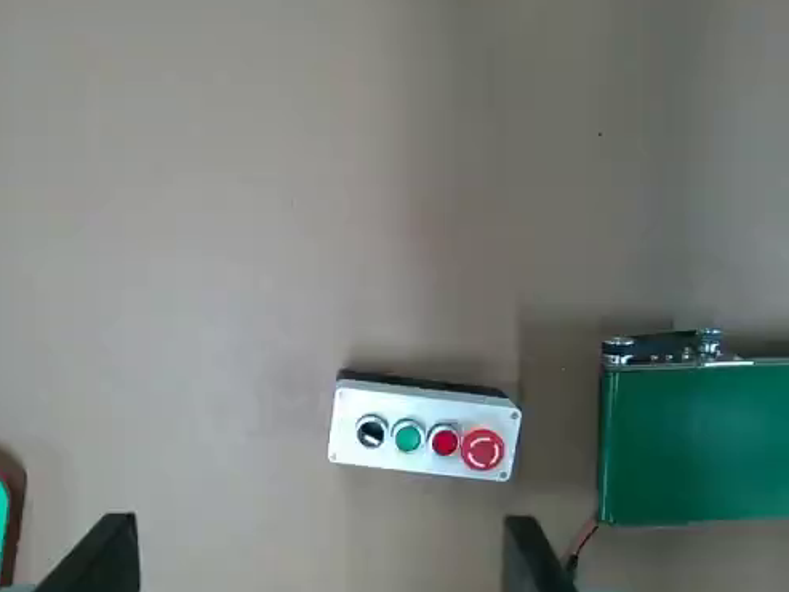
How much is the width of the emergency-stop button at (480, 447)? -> approx. 4 centimeters
